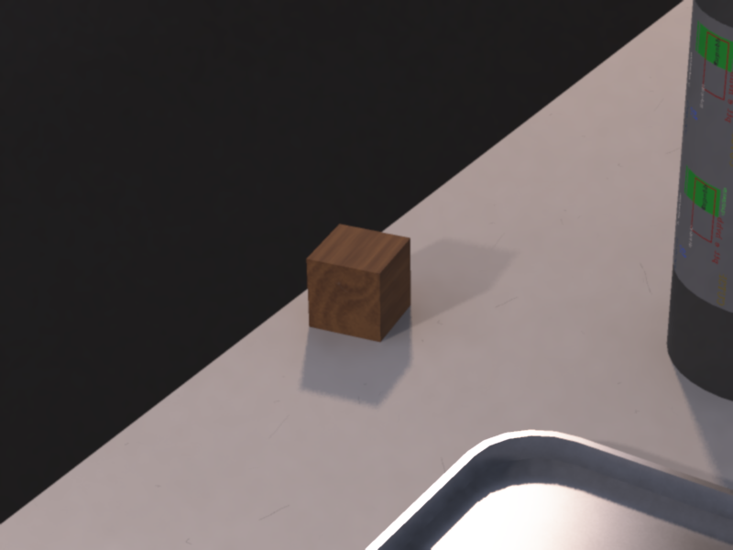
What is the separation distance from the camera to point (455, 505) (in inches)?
26.22

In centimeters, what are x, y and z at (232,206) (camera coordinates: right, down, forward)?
(-8.5, -4.3, 116.1)

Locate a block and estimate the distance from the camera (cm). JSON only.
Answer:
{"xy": [359, 282], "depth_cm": 76.0}

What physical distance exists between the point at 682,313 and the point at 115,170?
0.421 metres

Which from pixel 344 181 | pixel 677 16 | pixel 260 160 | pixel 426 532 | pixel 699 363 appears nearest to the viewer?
pixel 426 532

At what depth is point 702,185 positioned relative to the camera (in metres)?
0.700

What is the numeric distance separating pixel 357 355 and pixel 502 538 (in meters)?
0.138

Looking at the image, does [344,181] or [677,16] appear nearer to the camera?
[677,16]

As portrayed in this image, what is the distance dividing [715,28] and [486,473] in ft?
0.605

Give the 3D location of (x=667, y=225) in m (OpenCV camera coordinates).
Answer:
(0.141, -0.023, 0.857)

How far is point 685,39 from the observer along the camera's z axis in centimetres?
105.2

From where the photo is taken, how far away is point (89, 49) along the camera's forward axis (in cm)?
100.0

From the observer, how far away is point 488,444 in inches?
26.81

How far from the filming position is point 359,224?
4.292 ft

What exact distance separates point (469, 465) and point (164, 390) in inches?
19.83

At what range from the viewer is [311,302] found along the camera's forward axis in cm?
77.6

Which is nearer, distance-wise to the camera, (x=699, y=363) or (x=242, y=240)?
(x=699, y=363)

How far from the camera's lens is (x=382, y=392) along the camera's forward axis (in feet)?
2.418
